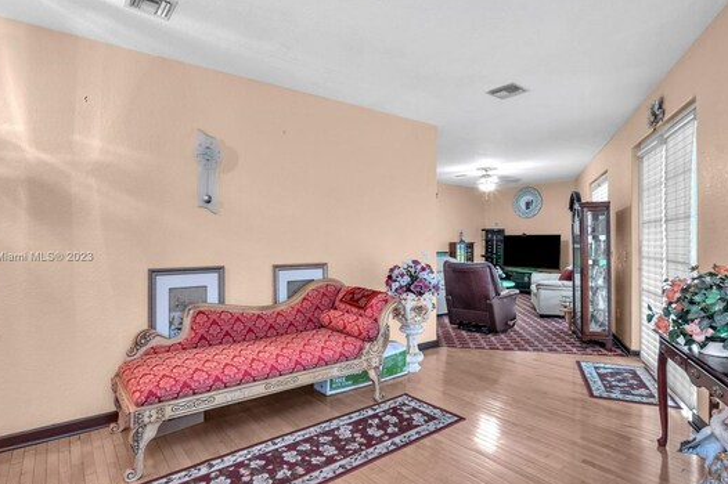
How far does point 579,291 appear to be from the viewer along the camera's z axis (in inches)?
211

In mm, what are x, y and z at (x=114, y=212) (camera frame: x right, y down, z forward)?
(-1879, -218, 2960)

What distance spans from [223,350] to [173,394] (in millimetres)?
563

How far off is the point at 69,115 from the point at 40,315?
4.69 feet

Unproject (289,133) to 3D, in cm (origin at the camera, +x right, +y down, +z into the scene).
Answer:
(-72, -104, 386)

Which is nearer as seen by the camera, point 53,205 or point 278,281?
point 53,205

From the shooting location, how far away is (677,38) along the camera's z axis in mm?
2936

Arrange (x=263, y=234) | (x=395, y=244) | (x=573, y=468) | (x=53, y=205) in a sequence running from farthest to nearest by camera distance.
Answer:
1. (x=395, y=244)
2. (x=263, y=234)
3. (x=53, y=205)
4. (x=573, y=468)

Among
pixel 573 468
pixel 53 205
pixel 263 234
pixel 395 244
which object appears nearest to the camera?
pixel 573 468

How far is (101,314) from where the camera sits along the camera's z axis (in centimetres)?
288

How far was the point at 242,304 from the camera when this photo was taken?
137 inches

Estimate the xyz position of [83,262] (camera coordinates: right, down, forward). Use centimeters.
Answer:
(-203, 15, 284)

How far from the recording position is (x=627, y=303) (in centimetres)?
479

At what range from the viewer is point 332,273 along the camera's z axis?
13.5 ft

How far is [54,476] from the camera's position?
225cm

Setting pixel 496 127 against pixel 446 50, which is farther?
pixel 496 127

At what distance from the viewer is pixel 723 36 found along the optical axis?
2.57 meters

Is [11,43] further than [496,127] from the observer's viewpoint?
No

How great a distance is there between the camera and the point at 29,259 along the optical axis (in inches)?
105

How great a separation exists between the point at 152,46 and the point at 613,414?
454 cm

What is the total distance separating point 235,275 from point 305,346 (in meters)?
0.92

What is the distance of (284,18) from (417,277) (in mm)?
2605

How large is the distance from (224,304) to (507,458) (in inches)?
94.6
